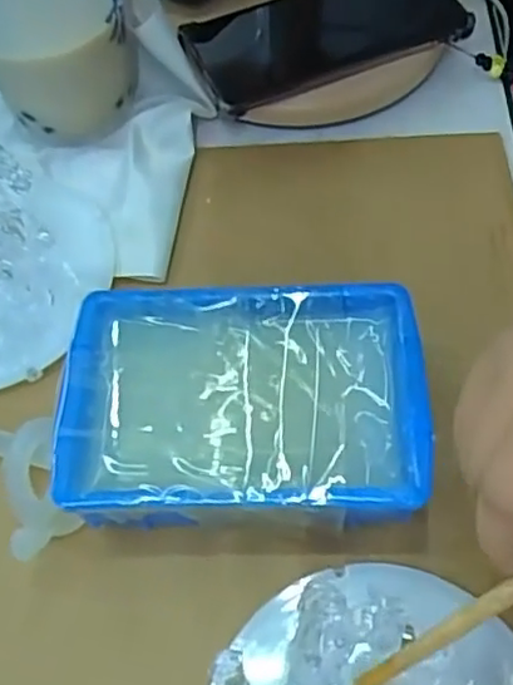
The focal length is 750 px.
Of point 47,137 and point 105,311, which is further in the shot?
point 47,137

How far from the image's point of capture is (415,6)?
1.523ft

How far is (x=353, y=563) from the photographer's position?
0.315m

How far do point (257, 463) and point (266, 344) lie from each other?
0.169 ft

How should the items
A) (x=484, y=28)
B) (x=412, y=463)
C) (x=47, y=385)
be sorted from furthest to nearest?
1. (x=484, y=28)
2. (x=47, y=385)
3. (x=412, y=463)

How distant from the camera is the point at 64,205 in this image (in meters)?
0.409

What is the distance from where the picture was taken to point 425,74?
439 mm

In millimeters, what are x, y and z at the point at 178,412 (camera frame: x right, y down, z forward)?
(-31, 27, 306)

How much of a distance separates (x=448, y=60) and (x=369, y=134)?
0.071 metres

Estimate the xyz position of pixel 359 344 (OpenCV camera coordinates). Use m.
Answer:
(0.044, 0.000, 0.322)

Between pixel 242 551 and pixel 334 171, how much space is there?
0.697 feet

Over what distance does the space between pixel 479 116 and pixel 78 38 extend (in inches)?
9.26

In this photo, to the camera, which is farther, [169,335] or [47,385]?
[47,385]

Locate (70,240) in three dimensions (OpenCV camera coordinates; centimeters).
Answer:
(-9.9, -5.5, 39.5)

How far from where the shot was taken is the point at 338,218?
0.401m

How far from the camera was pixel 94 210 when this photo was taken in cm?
40.9

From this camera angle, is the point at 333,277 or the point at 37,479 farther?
the point at 333,277

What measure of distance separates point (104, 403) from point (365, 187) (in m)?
0.197

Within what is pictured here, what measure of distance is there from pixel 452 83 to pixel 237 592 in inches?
12.37

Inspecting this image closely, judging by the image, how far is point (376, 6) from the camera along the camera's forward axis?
18.31 inches

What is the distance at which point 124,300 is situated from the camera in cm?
32.9

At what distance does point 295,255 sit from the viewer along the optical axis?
0.397 m

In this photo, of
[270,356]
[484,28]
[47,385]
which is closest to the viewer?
[270,356]
